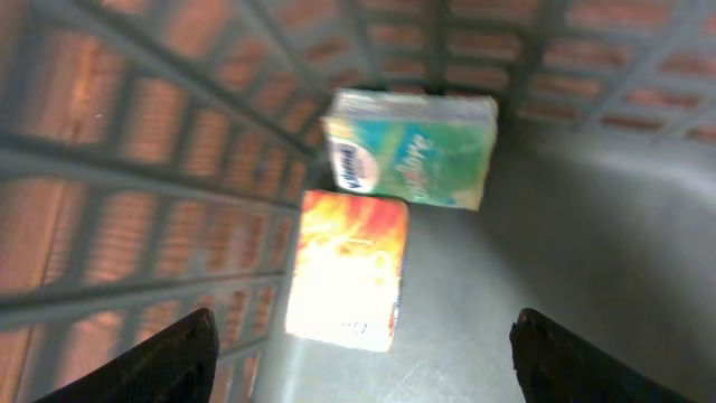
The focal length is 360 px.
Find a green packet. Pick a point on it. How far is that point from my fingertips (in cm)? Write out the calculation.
Where the fingertips would meet: at (356, 330), depth: about 9.5 cm
Green packet: at (411, 141), depth: about 15.7 cm
Ahead = object depth - fingertip depth = 15.7 - 9.5 = 6.2 cm
Right of the fingertips: about 2.3 cm
Down from the fingertips: about -6.0 cm
Straight-line distance = sqrt(ahead^2 + right^2 + down^2) = sqrt(6.2^2 + 2.3^2 + (-6.0)^2) = 8.9 cm
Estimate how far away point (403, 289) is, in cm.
19.7
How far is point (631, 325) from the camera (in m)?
0.175
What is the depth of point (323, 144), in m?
0.204
